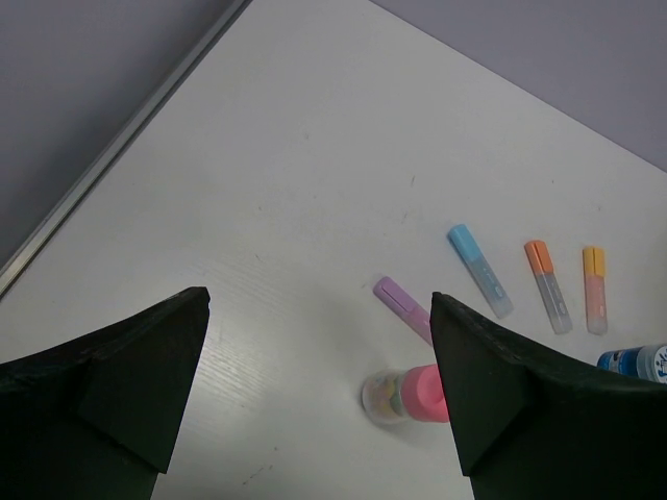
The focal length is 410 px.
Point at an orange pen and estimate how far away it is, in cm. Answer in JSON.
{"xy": [594, 255], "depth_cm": 53.1}
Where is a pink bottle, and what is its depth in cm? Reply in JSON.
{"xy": [397, 396], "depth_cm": 32.2}
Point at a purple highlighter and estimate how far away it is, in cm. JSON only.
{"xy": [394, 297], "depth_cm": 43.3}
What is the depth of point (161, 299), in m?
0.39
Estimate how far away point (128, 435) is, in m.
0.09
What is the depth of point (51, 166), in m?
0.40
